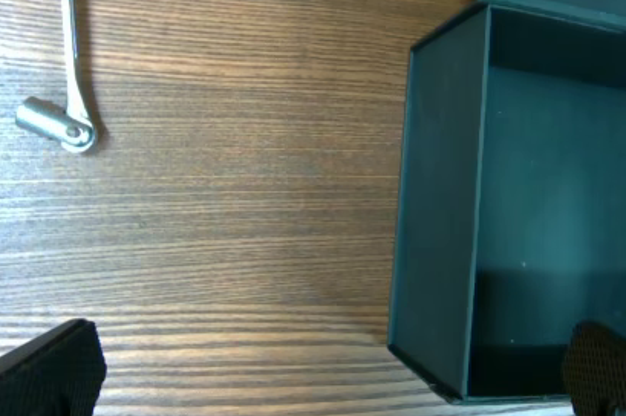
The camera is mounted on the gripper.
Query: How far are you from the thin silver wrench located at [66, 126]? Measure from the fingertips.
Result: Estimated at 0.200 meters.
